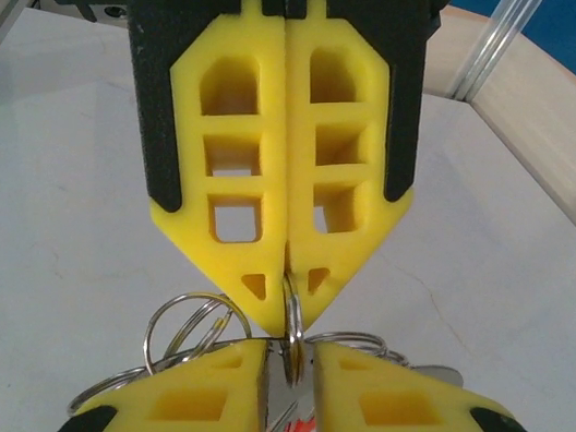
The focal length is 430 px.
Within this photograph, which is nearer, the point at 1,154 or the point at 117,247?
the point at 117,247

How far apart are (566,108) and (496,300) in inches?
15.23

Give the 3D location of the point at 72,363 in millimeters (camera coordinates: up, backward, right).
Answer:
(-87, -251, -127)

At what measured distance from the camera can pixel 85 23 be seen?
54.5cm

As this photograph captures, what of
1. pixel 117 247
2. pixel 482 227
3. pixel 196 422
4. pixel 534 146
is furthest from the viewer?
pixel 534 146

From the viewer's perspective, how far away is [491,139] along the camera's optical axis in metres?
0.688

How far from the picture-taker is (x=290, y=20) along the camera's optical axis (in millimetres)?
73

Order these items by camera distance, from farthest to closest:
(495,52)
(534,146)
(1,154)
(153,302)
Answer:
(495,52) > (534,146) > (1,154) > (153,302)

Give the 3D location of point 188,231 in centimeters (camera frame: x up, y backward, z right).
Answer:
(-0.3, -8.1, -1.9)

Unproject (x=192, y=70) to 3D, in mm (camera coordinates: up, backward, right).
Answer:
(26, -74, -17)

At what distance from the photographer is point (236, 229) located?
36.1 cm

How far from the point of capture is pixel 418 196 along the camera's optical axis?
1.630 feet

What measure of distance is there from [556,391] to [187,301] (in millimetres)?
308

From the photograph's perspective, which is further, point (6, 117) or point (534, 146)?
point (534, 146)

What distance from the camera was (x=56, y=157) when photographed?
1.189 ft

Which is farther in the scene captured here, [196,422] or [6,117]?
[6,117]

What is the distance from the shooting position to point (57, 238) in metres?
0.307

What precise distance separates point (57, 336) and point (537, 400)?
13.95 inches

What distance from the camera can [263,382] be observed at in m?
0.084

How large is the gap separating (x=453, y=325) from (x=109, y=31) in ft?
1.756

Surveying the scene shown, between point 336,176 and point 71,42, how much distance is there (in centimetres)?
53.7

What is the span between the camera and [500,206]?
0.541 m

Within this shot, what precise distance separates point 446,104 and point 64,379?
0.694m
